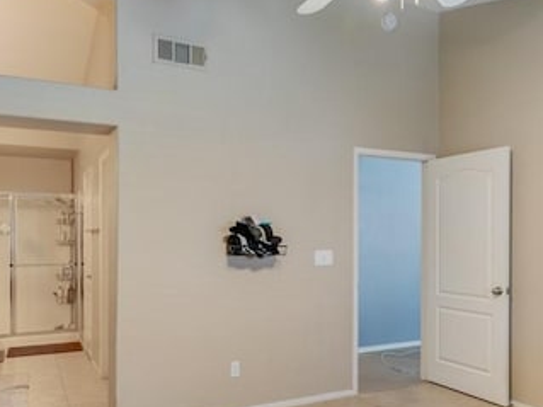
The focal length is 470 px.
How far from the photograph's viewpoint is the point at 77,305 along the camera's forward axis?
19.8ft

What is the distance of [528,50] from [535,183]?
1.04m

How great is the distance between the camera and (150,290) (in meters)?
3.21

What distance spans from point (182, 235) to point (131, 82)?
1.10m

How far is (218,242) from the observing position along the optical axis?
344 cm

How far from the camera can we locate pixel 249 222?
3.49 metres

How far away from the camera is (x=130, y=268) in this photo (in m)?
3.16

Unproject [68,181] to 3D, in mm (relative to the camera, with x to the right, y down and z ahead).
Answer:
(-2812, -284, 6521)

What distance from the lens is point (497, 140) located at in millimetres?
3932

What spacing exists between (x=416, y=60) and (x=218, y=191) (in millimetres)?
2310

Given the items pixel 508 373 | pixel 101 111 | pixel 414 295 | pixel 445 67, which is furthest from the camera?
pixel 414 295

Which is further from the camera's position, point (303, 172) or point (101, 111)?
point (303, 172)

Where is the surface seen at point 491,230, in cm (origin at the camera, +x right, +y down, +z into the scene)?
(180, 24, 382)

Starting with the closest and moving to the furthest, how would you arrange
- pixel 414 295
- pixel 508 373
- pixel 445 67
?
1. pixel 508 373
2. pixel 445 67
3. pixel 414 295

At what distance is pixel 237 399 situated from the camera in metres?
3.44

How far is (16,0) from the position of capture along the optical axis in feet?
14.6

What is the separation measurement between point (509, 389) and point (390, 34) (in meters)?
3.19

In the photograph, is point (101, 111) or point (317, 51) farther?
point (317, 51)

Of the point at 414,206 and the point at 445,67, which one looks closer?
the point at 445,67

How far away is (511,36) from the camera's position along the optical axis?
386 centimetres

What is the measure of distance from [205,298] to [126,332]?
59 centimetres

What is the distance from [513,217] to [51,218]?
5.49 metres

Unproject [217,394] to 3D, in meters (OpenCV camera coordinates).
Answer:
(-0.41, 1.42, 3.38)
